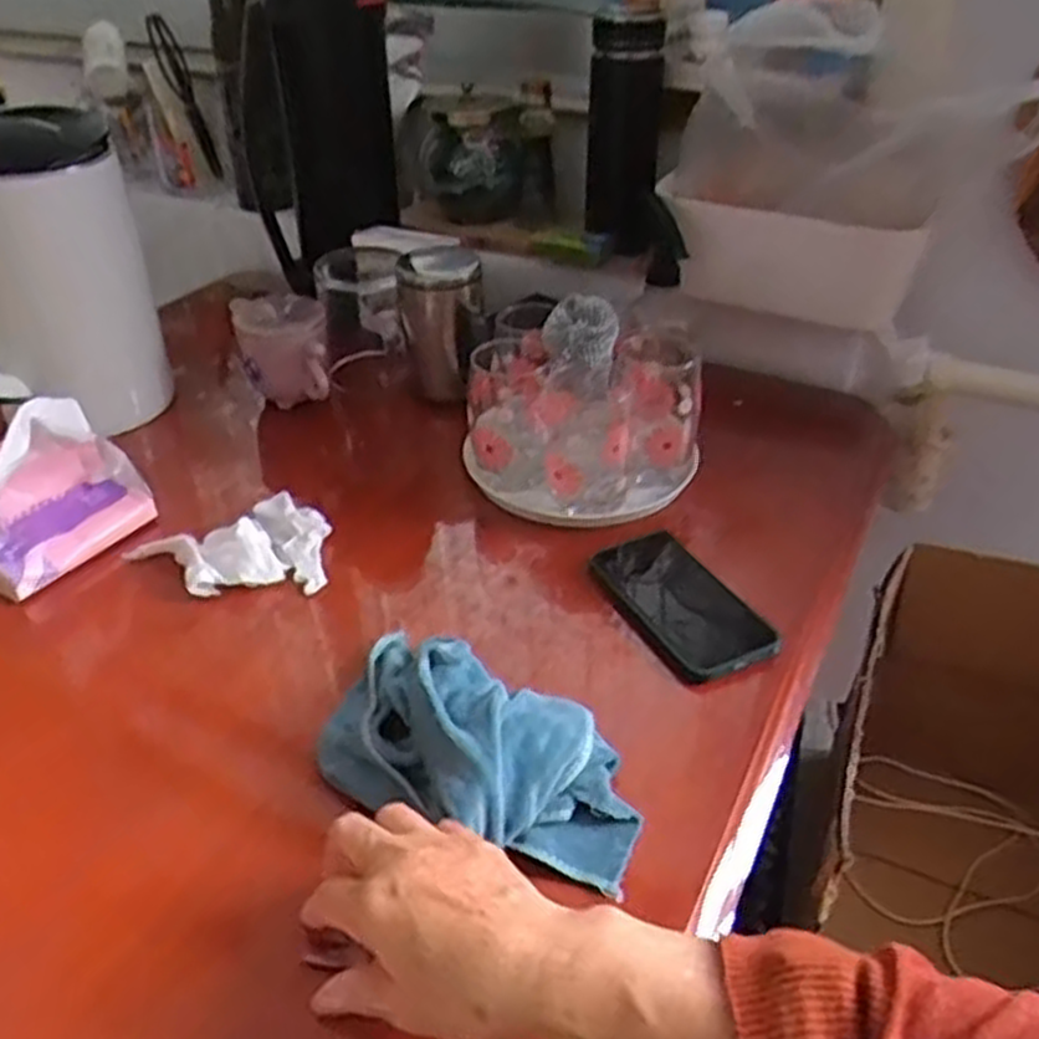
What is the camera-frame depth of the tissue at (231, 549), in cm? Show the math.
Edge pixels: (123, 557), (321, 553)
True size across the view ≈ 14.3 cm
Apparent size = √((321 − 123)² + (557 − 553)²) = 198 px
Focal length ≈ 960 px
Depth = focal length × true size / apparent size = 960 × 14.3 / 198 = 69.3 cm
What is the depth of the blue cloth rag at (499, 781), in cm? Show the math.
Edge pixels: (332, 711), (642, 823)
True size across the view ≈ 17.9 cm
Apparent size = √((642 − 332)² + (823 − 711)²) = 330 px
Depth = focal length × true size / apparent size = 960 × 17.9 / 330 = 52.1 cm
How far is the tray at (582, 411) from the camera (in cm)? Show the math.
Edge pixels: (467, 411), (701, 411)
True size across the view ≈ 18.8 cm
Apparent size = 701 − 467 = 234 px
Depth = focal length × true size / apparent size = 960 × 18.8 / 234 = 77.1 cm
